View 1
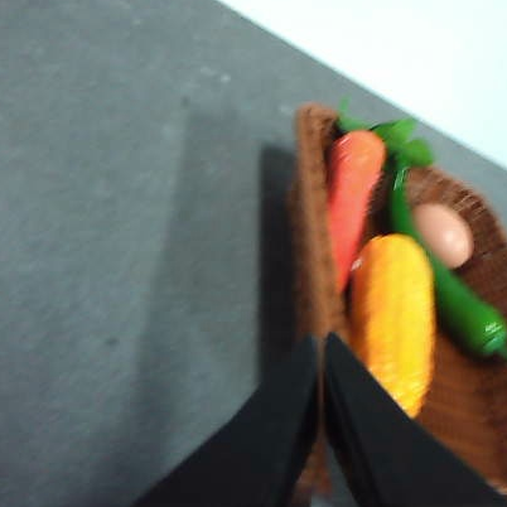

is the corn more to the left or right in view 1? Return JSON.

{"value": "right"}

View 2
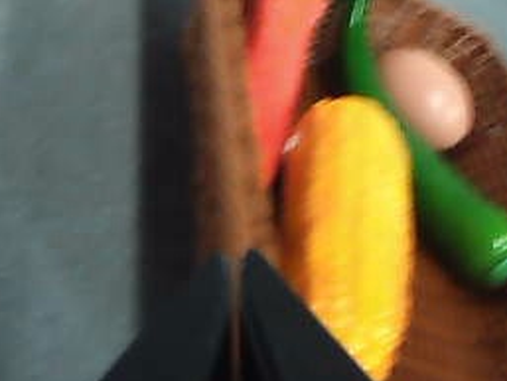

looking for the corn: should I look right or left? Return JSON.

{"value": "right"}

